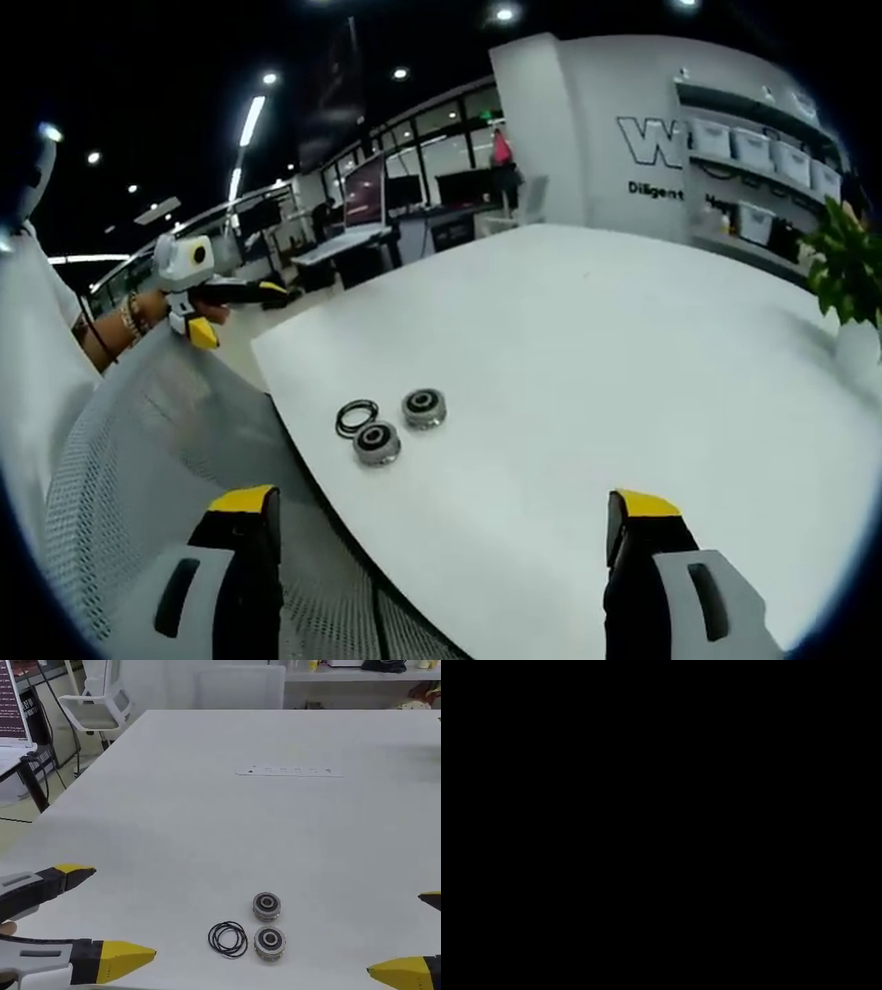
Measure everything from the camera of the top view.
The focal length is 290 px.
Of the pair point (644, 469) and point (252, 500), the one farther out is point (644, 469).
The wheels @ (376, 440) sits 9.2 inches from the camera.
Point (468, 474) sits 8.6 inches from the camera.
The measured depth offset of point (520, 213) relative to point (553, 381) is 75.4 inches.
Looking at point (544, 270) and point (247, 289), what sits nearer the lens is point (247, 289).
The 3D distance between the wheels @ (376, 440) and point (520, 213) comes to 95.3 inches.
